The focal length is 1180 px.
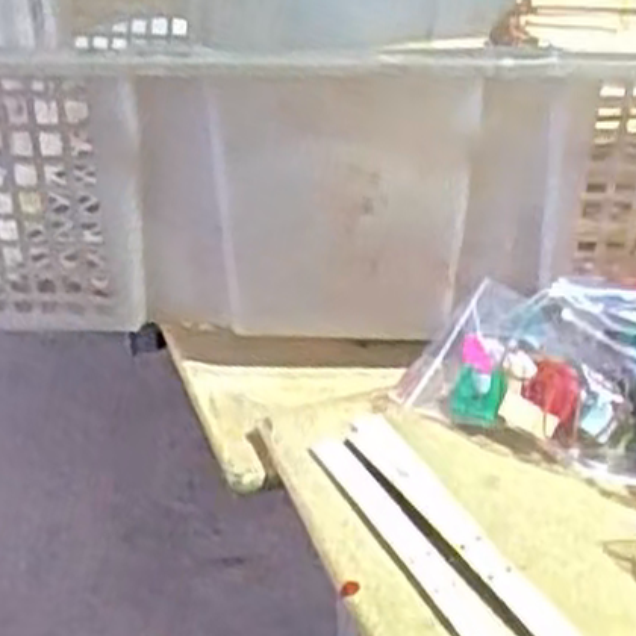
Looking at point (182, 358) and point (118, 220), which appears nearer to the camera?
point (118, 220)

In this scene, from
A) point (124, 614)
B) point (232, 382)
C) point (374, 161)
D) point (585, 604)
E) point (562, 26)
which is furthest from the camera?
point (124, 614)

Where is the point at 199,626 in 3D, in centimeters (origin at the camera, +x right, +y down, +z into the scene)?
(-14.7, 38.1, 147.1)

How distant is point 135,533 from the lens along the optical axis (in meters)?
1.61

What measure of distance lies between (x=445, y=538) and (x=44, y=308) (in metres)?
0.25

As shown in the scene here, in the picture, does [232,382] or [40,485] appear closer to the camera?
[232,382]

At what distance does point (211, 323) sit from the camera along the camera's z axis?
643mm

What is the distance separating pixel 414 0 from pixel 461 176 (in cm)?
32.1

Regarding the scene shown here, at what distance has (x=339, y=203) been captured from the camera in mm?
581

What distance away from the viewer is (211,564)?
1537 mm

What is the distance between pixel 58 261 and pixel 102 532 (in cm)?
106.3

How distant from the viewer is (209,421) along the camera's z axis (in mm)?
618

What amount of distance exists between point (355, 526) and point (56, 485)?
4.003 feet

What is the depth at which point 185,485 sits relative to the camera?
1.66 m

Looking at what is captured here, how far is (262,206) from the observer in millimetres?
584

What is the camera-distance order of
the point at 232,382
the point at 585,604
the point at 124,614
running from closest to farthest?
the point at 585,604
the point at 232,382
the point at 124,614

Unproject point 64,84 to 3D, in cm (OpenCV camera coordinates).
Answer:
(-11.8, -10.8, 54.3)

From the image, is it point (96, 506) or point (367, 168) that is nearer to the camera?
point (367, 168)

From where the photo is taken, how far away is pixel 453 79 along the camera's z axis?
1.722ft

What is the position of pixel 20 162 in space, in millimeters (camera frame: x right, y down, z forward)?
(-144, -75, 571)

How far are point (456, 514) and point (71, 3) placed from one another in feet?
1.75

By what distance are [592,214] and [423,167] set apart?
92 mm

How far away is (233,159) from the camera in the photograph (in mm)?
563
